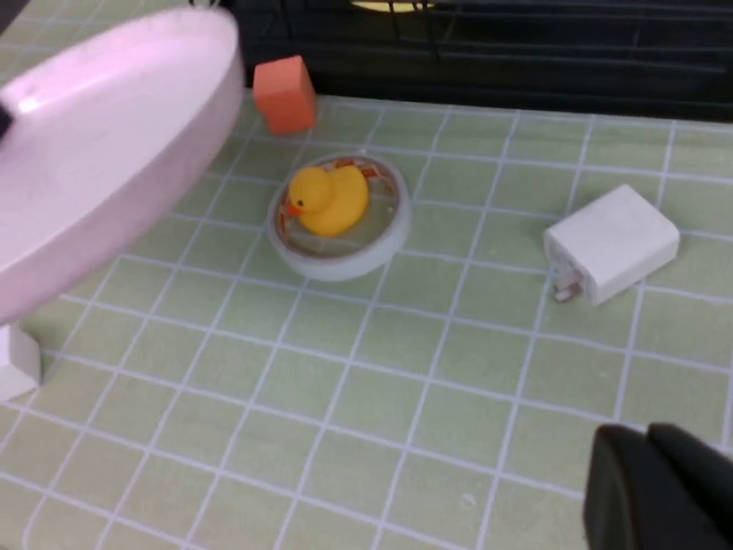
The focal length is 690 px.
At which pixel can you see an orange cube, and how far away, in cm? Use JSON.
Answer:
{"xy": [283, 95], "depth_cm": 46.8}

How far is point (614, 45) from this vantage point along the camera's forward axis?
426 millimetres

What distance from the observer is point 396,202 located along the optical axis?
426 millimetres

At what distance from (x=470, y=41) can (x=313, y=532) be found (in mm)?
317

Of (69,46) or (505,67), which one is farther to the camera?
(69,46)

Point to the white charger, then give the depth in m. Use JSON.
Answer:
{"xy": [614, 244], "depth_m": 0.362}

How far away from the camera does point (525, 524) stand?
328 mm

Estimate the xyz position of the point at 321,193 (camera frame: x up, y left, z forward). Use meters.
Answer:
(0.058, 0.026, 0.412)

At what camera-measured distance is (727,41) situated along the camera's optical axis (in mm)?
404

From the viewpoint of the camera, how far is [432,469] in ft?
1.152

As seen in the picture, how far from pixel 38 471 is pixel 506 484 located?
0.868 feet

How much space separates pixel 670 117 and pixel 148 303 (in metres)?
0.344

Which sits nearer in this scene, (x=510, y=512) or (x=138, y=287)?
(x=510, y=512)

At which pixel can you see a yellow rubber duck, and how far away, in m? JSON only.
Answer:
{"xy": [325, 197], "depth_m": 0.414}

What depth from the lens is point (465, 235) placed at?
418 millimetres

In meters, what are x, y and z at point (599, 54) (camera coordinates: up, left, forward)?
(0.142, -0.141, 0.422)

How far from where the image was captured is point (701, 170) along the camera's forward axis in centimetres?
40.5

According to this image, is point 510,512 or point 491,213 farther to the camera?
point 491,213

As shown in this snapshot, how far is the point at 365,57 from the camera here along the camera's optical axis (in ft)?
1.583

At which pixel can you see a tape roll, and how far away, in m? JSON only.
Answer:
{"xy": [344, 268], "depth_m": 0.414}

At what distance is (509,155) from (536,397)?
16.3 centimetres
